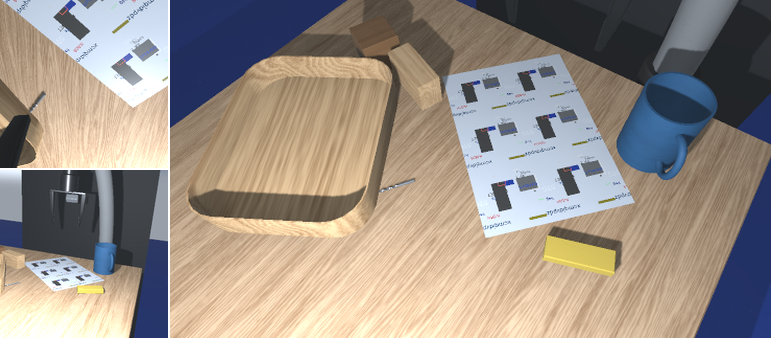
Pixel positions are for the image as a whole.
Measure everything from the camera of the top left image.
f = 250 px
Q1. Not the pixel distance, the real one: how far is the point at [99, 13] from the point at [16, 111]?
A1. About 7.7 inches

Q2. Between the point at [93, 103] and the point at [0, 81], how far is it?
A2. About 5.7 inches

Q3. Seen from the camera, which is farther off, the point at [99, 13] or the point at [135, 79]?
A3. The point at [135, 79]

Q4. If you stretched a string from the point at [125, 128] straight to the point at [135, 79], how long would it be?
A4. About 4.1 inches

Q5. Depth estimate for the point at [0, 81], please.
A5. About 14.4 inches

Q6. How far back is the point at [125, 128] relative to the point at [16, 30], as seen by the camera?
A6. About 3.5 inches

